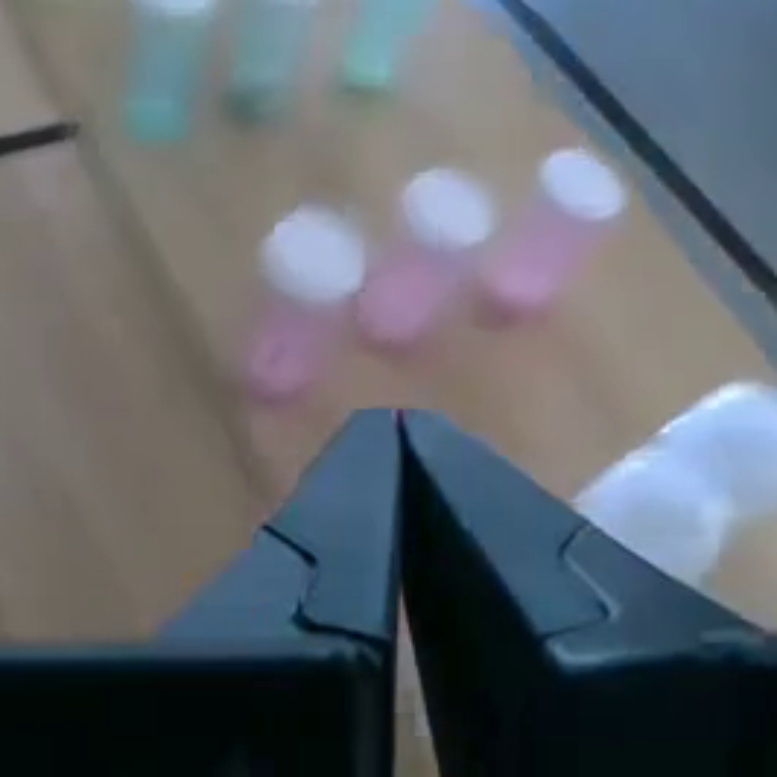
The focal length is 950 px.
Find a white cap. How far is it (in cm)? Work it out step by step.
Location: (308, 252)
Endpoints: (261, 255), (363, 255)
Size in pixels = 363 - 261 = 102 px
Actual size ≈ 2.7 cm
Distance from the camera = focal length * actual size / size in pixels = 950 * 2.7 / 102 = 25.1 cm
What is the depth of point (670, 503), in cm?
23.1
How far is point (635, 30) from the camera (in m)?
2.200
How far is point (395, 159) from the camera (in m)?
0.365
